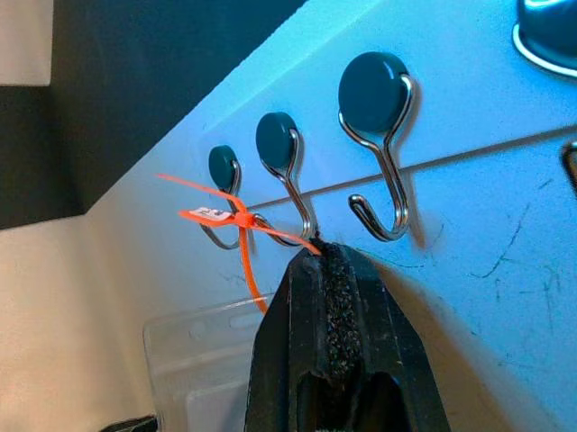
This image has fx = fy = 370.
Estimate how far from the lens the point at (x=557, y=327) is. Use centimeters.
7.5 cm
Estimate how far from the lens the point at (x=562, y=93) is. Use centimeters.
6.1 cm
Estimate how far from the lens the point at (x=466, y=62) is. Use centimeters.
7.1 cm
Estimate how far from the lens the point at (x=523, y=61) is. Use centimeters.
6.4 cm
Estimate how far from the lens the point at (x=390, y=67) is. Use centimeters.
7.9 cm
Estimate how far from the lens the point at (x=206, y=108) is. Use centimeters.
16.1 cm
